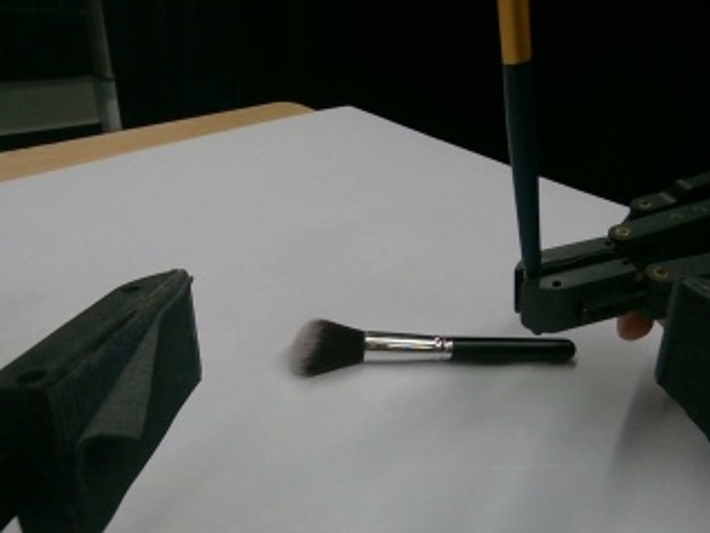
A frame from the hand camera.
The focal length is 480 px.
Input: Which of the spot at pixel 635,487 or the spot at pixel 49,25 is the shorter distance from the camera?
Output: The spot at pixel 635,487
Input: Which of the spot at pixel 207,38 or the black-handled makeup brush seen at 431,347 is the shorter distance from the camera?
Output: The black-handled makeup brush seen at 431,347
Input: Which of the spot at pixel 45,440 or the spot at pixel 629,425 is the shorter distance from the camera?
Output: The spot at pixel 45,440
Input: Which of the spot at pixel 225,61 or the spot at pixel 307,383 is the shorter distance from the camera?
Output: The spot at pixel 307,383
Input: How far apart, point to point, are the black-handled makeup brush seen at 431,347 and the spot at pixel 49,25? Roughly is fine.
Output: Approximately 1.67 meters
